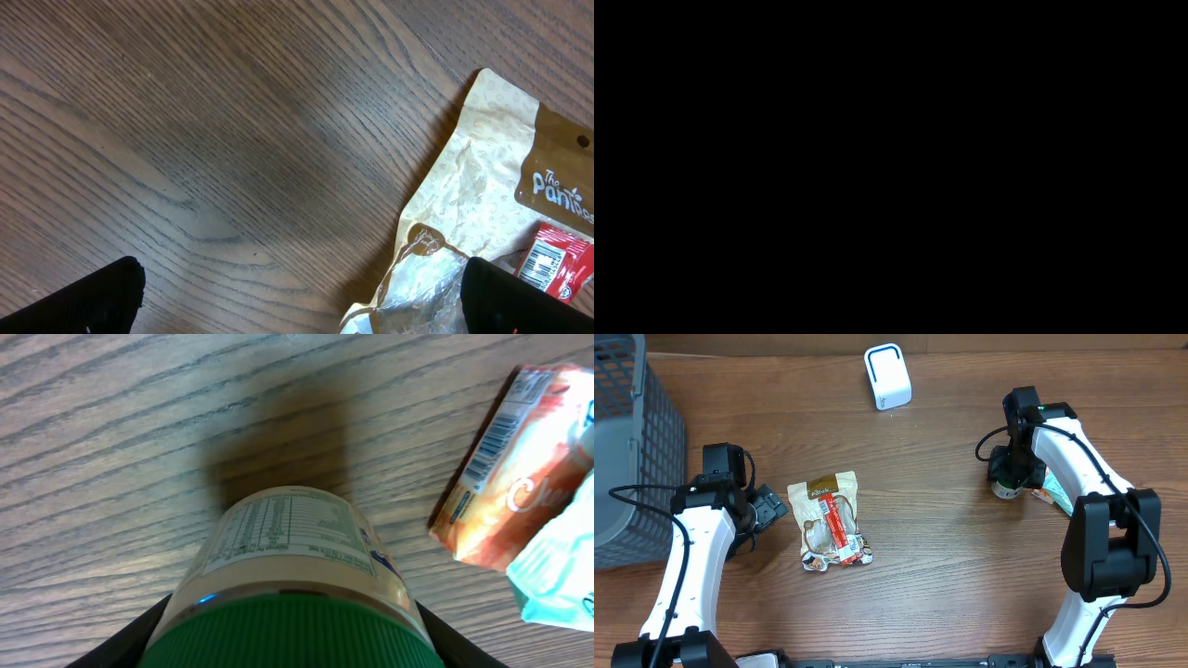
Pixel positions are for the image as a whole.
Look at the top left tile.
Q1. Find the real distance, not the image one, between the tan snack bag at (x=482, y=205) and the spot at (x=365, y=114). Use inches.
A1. 3.9 in

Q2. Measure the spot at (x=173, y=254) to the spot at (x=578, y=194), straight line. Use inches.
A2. 10.8 in

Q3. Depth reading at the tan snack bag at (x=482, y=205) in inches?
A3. 7.7 in

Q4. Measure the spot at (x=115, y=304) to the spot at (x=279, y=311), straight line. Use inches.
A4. 6.0 in

